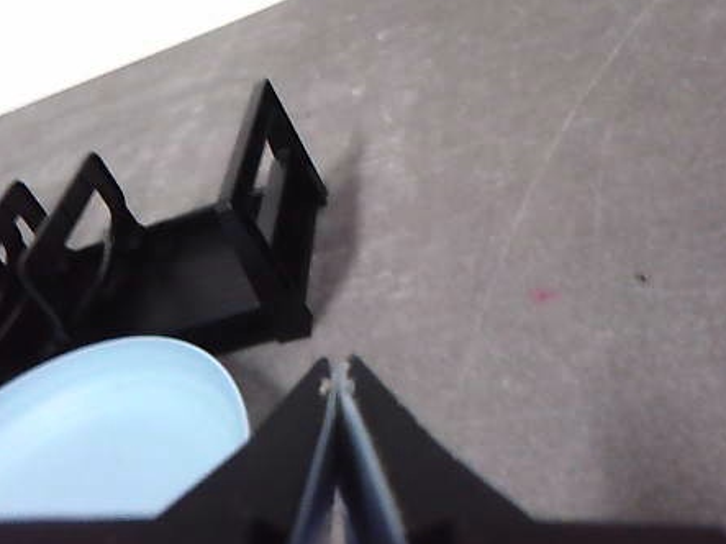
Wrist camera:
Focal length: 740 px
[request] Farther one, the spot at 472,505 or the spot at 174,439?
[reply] spot at 174,439
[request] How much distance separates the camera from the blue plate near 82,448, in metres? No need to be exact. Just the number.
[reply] 0.32
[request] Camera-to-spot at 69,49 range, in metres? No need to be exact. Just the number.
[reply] 0.81
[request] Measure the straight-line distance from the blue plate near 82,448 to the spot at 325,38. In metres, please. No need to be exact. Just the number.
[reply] 0.42
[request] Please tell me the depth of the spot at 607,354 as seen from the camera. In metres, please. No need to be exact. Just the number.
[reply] 0.27
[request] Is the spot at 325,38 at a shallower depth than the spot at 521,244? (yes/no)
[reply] no
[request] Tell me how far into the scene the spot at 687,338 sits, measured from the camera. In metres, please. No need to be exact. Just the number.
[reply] 0.26
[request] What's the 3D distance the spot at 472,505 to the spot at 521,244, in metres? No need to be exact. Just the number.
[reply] 0.26
